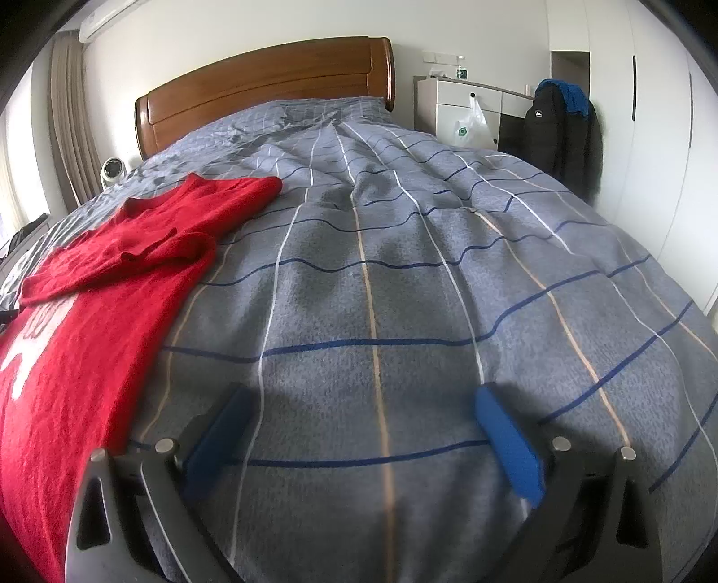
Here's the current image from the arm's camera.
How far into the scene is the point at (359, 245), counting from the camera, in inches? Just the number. 6.4
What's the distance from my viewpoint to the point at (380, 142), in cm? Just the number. 34.9
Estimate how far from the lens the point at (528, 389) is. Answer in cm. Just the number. 8.4
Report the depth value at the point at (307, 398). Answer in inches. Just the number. 3.3
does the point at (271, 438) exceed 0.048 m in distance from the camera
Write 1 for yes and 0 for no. 1
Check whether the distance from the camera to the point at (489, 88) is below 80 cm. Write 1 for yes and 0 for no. 0
